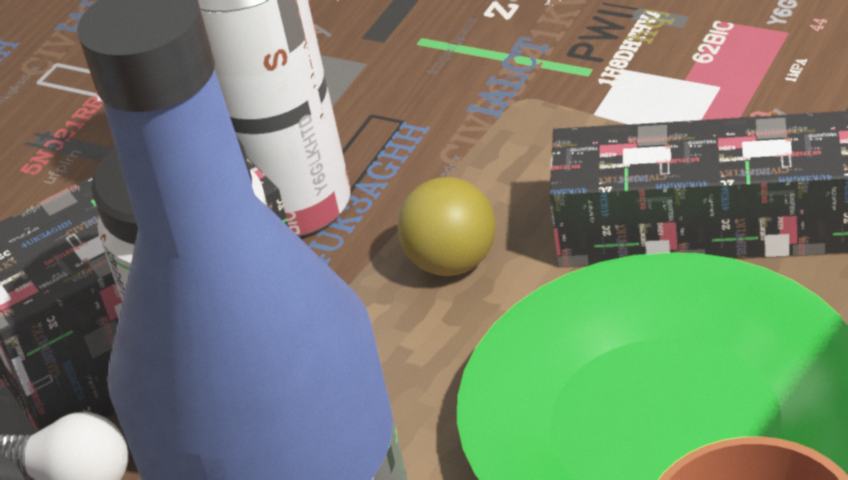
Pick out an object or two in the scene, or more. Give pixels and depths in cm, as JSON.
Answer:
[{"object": "bulb", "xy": [70, 450], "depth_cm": 71.0}]

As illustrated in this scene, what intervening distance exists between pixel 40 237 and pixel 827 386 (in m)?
0.323

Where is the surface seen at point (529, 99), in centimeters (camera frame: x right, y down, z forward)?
(5.1, -6.8, 88.6)

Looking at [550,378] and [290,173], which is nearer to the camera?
[550,378]

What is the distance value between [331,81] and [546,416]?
0.267m

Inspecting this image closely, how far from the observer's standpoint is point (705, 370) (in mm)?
730

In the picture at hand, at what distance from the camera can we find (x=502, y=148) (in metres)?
0.861

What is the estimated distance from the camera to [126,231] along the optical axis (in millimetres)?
642

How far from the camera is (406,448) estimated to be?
72.8 centimetres

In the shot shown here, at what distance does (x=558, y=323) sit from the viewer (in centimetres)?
75.0

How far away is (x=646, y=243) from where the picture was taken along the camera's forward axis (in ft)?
2.558

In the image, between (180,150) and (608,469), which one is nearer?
(180,150)

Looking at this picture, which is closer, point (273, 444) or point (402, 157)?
point (273, 444)

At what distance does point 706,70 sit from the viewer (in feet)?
2.898

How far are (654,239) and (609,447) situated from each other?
110 mm

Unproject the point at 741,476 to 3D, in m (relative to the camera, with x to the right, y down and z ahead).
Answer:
(0.105, 0.078, 0.603)

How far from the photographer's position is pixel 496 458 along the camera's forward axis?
69.6 centimetres

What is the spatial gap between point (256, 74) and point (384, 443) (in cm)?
28.4
